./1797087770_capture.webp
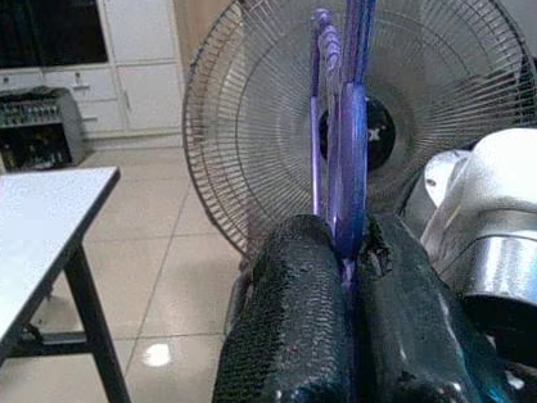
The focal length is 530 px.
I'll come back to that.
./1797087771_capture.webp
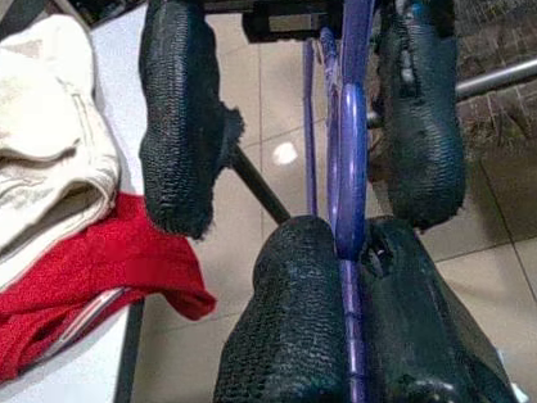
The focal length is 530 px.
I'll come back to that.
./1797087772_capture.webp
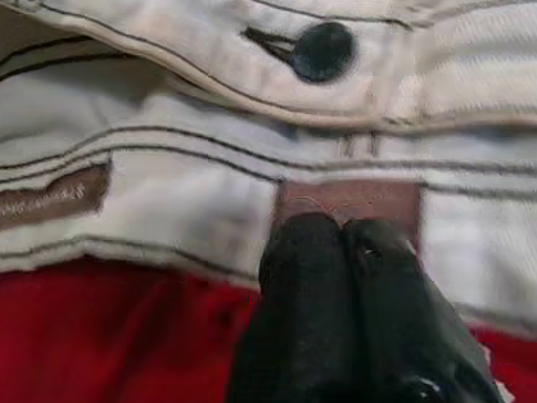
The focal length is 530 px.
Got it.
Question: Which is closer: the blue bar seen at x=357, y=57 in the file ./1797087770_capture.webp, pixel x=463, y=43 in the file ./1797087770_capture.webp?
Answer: The blue bar seen at x=357, y=57 in the file ./1797087770_capture.webp sits closer.

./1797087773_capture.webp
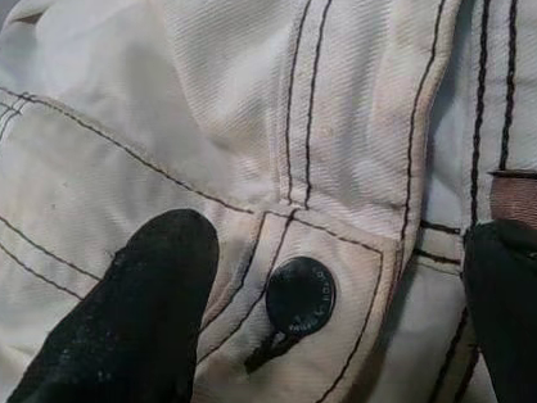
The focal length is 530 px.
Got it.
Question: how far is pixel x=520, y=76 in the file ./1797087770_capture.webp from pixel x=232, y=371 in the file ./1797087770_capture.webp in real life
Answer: About 16.0 inches, straight-line.

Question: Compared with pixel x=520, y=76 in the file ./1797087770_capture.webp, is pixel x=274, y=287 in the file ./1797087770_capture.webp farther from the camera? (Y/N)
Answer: N

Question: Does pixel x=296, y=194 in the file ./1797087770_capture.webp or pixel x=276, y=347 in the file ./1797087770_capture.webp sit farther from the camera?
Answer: My answer is pixel x=296, y=194 in the file ./1797087770_capture.webp.

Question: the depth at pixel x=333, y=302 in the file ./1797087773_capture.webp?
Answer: About 4.2 inches.

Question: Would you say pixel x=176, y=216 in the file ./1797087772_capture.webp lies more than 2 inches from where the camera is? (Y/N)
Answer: Y

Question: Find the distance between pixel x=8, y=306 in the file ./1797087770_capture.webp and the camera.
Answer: 16.5 inches.

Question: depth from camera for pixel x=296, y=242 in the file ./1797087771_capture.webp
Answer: Pixel x=296, y=242 in the file ./1797087771_capture.webp sits about 3.2 inches away.

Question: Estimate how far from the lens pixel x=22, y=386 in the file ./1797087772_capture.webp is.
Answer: Depth: 4.8 inches.

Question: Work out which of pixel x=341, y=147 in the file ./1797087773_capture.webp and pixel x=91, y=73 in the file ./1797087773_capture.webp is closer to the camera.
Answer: That's pixel x=341, y=147 in the file ./1797087773_capture.webp.

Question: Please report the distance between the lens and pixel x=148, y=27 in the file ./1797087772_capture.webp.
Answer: Approximately 4.5 inches.

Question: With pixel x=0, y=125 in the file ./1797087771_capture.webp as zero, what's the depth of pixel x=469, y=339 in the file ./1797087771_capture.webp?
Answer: My estimate is -19.7 inches.

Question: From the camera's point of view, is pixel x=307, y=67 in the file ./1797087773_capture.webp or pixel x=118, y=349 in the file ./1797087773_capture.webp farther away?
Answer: It would be pixel x=307, y=67 in the file ./1797087773_capture.webp.

